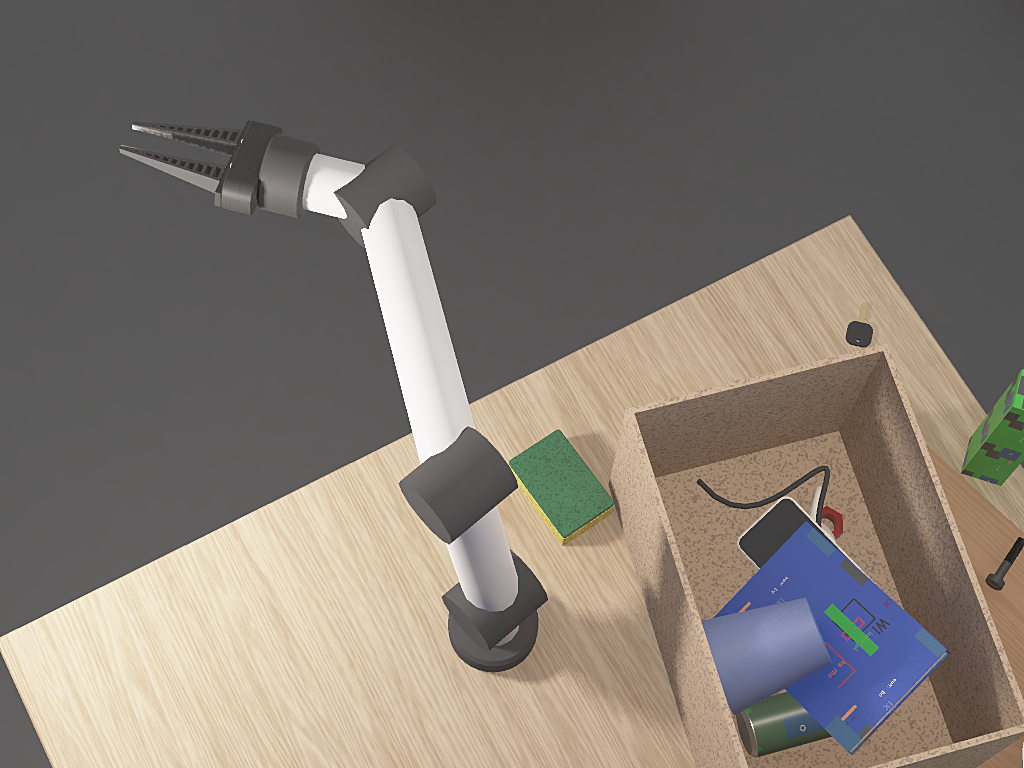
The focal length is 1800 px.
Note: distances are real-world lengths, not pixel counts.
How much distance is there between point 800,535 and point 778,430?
0.525ft

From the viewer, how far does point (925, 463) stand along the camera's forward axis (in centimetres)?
166.9

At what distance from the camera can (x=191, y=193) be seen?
296.9cm

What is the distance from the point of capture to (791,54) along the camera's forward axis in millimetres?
3099

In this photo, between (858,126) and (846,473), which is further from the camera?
(858,126)

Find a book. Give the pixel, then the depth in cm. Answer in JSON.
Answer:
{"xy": [850, 633], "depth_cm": 166.2}

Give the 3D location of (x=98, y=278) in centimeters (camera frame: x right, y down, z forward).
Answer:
(-66.8, -17.1, 290.7)

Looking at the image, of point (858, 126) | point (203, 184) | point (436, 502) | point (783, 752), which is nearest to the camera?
point (436, 502)

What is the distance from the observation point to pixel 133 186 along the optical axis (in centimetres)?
297.1

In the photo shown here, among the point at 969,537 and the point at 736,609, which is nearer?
the point at 736,609

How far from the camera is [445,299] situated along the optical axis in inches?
114.51

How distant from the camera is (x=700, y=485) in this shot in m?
1.80

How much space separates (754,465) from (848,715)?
34.1cm

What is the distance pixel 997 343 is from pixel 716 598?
49.02 inches

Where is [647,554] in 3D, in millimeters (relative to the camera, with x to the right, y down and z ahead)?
(132, 166, 1755)

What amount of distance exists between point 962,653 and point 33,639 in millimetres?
912

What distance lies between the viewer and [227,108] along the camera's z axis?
9.943 feet

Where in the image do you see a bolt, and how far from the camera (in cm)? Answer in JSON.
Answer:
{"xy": [1005, 566], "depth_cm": 184.6}

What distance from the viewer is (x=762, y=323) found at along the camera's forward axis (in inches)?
77.08
